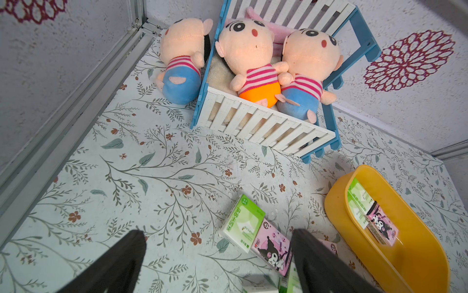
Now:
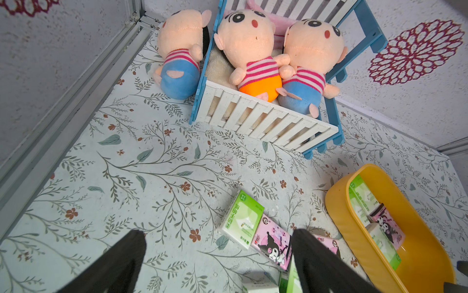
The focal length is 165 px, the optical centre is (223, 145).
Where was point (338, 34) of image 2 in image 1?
[335, 44]
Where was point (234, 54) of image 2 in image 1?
[235, 61]
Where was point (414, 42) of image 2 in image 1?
[407, 51]
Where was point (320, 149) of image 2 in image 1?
[318, 154]
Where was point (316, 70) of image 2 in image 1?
[314, 77]
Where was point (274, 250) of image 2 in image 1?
[274, 255]
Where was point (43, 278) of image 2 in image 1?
[45, 281]
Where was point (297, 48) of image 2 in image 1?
[296, 56]
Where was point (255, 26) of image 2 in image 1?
[255, 35]
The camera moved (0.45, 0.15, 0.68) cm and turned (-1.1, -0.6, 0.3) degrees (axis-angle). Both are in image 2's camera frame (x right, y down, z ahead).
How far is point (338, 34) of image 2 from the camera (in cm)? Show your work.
Match in image 1: (335, 44)
Lens distortion: small, but non-square pixels can throw off triangulation
Estimated depth ~ 30.5 cm
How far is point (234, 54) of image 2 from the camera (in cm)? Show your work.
Match in image 1: (235, 61)
Lens distortion: small, but non-square pixels can throw off triangulation
Estimated depth ~ 30.6 cm
